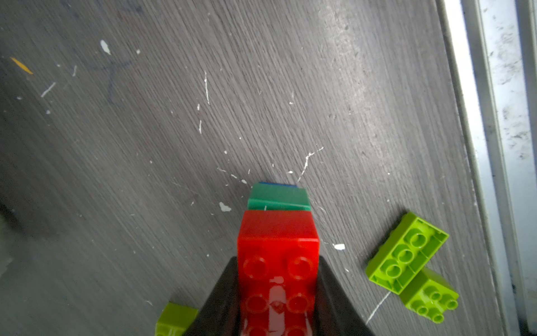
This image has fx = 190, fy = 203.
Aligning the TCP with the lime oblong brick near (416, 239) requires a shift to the right.
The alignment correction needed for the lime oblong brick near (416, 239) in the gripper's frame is 119 mm right and 37 mm down.
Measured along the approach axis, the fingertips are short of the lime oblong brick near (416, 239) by 50 mm.
